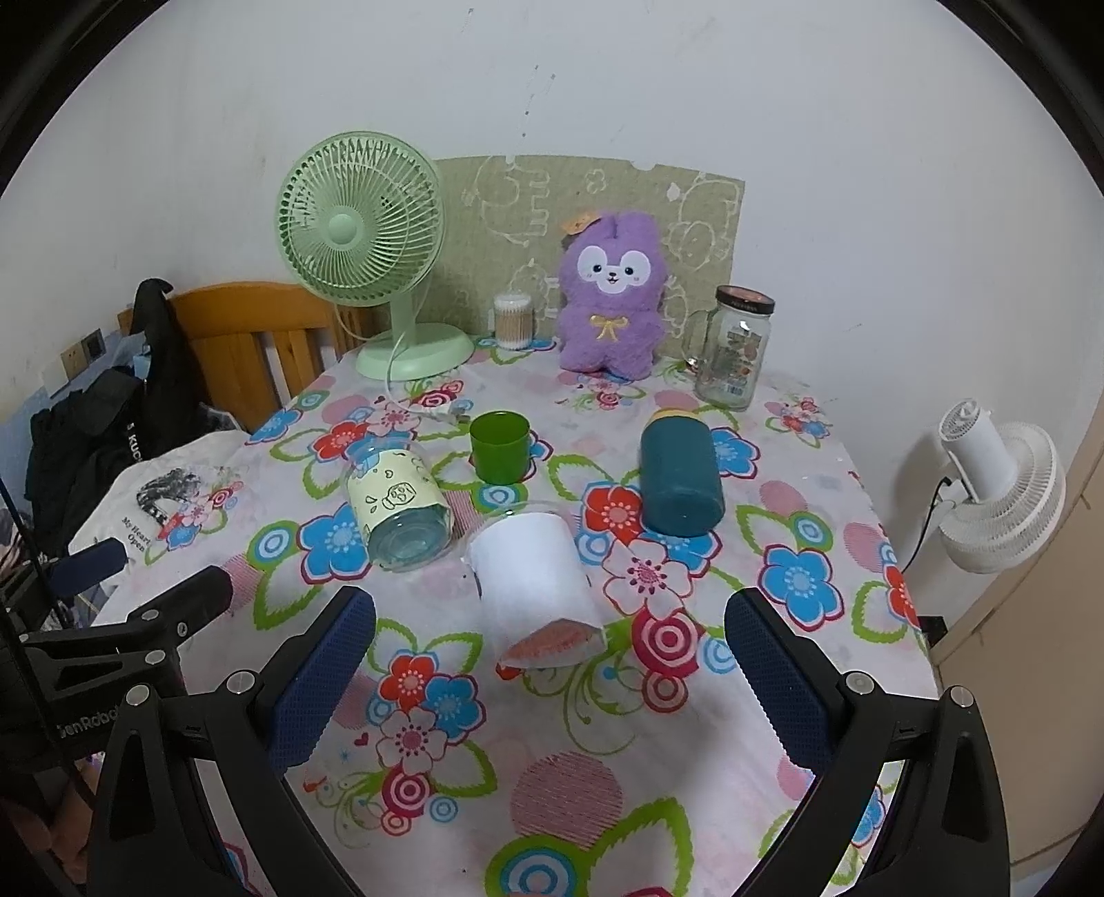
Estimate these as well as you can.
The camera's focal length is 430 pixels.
From the viewpoint of someone looking out from the camera, is the green fan on their right or left?
A. right B. left
B.
Tearing strips off a print of this image starting at its top, which of the green cup or the green fan is torn away first?
A. the green cup B. the green fan
B.
If you read the photo like a line of Hebrew text, does the green fan come after or before the middle?
A. after B. before
A.
With y pointing up, when moving the mouse from the green fan to the green cup, is the vertical offset positive or negative?
A. positive B. negative
B.
